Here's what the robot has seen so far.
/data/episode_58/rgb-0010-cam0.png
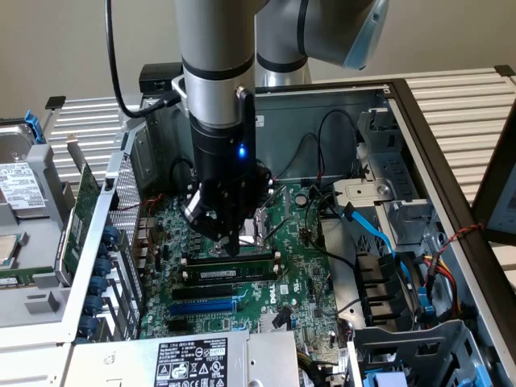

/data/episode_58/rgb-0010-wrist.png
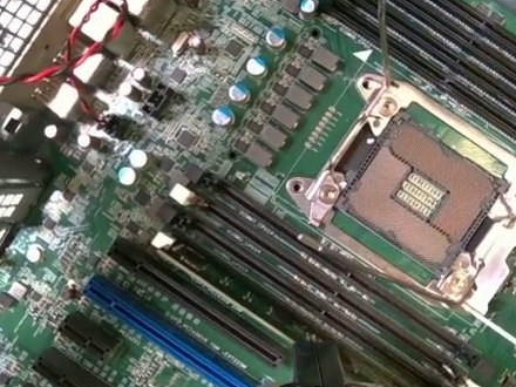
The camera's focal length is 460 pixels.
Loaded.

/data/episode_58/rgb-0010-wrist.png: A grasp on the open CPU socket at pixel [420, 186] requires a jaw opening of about 60 millimeters.
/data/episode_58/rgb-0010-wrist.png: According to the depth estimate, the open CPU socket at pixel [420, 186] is 208 millimeters from the camera.
